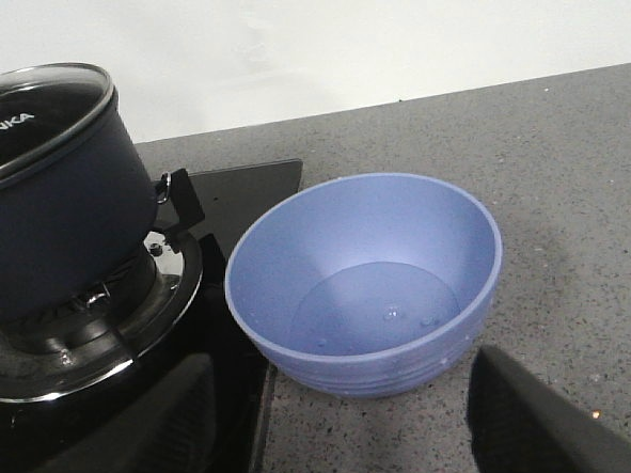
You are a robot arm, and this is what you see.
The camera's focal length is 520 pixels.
[INFO] distance, fingertips to the pot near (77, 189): 22.6 cm
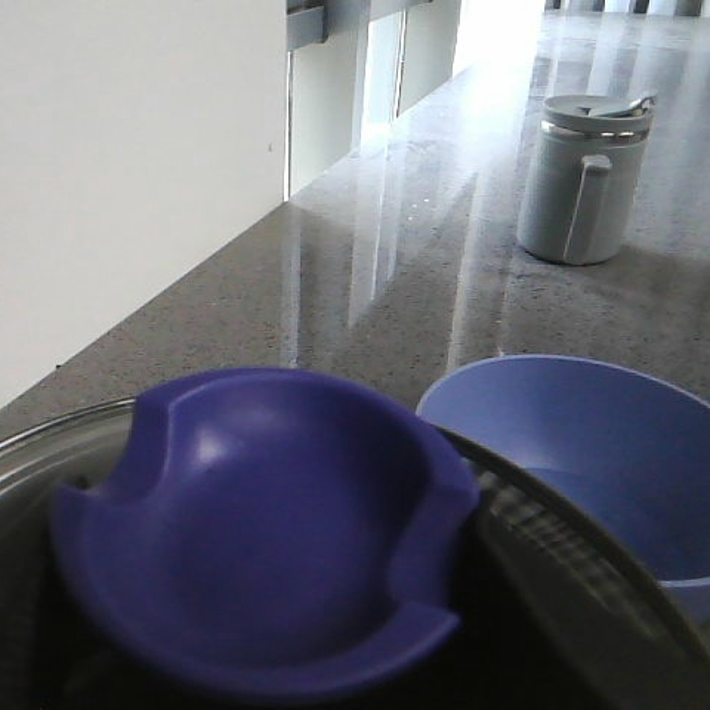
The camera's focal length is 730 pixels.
[INFO] distance, fingertips to the light blue bowl near (627, 444): 31.2 cm
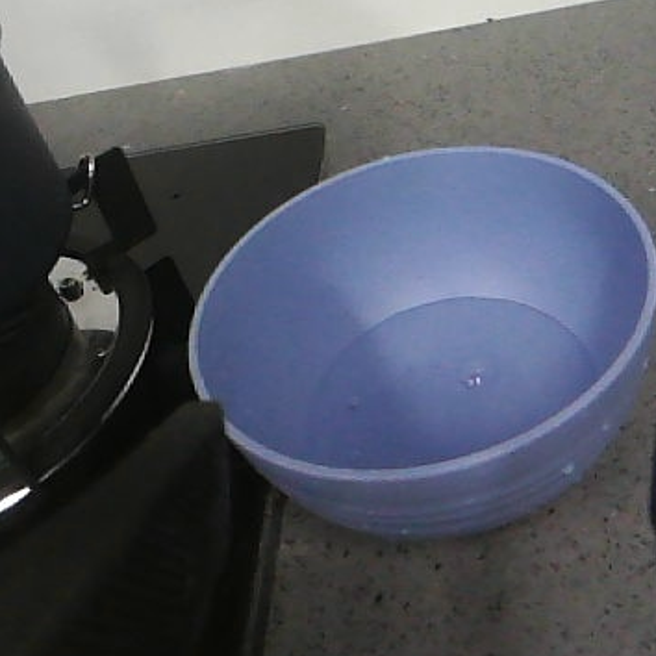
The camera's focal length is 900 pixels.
[INFO] distance, fingertips to the light blue bowl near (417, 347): 23.8 cm
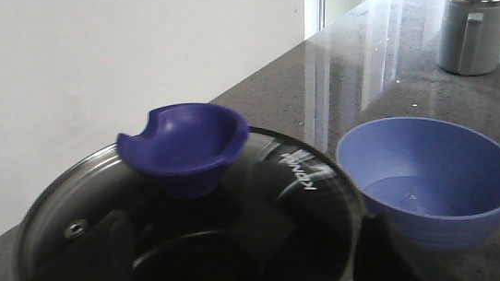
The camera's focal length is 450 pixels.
[INFO] distance, fingertips to the light blue bowl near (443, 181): 37.7 cm
